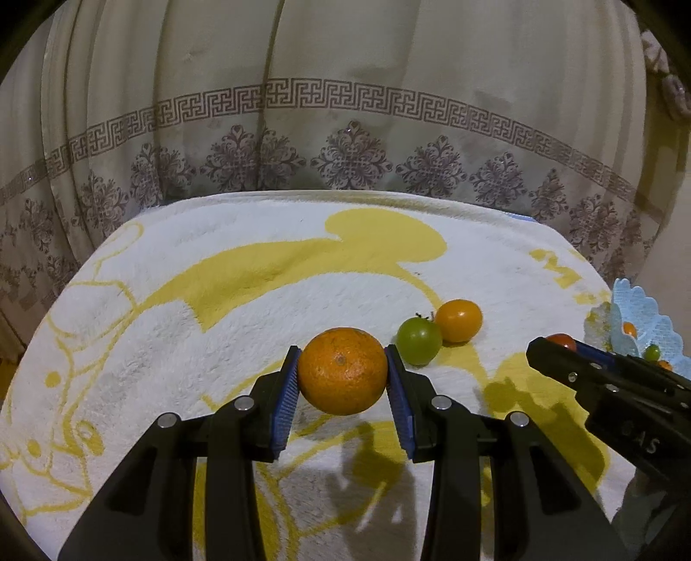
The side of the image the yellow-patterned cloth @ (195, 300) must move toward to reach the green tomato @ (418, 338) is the right.
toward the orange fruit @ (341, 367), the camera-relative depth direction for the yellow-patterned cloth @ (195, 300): closer
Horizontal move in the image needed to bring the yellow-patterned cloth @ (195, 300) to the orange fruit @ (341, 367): right.
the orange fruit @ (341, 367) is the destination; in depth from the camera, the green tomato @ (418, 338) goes closer
